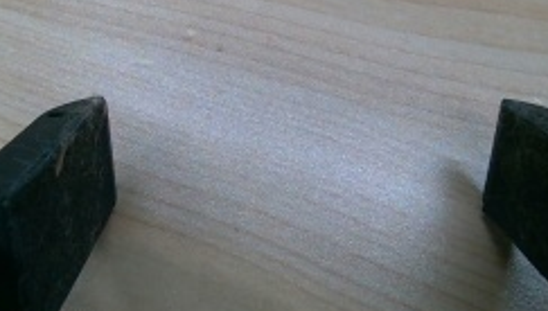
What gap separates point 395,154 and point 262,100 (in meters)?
0.032

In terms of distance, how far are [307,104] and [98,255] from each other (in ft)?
0.178

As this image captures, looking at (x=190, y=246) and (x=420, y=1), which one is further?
(x=420, y=1)

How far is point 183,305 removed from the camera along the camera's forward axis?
9.4 centimetres

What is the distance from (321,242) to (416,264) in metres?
0.019

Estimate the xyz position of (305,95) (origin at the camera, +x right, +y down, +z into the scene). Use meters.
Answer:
(0.007, -0.014, 0.112)

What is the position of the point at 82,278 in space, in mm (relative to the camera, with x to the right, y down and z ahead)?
(-37, 23, 95)

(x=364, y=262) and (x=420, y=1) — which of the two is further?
(x=420, y=1)

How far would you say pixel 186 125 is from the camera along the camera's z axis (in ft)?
0.356

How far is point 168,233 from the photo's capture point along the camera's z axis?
99 millimetres

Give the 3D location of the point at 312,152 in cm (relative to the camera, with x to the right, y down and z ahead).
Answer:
(0.8, -0.1, 10.7)

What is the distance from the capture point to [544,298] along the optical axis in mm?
98

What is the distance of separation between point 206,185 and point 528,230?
6.0cm

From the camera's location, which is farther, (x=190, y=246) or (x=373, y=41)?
(x=373, y=41)

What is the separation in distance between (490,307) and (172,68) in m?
0.083

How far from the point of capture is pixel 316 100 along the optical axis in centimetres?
11.2

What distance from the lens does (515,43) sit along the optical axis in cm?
12.0

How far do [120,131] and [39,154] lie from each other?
0.040 metres

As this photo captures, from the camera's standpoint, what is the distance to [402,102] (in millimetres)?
112

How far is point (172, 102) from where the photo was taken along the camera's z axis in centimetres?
11.0

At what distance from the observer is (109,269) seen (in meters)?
0.096
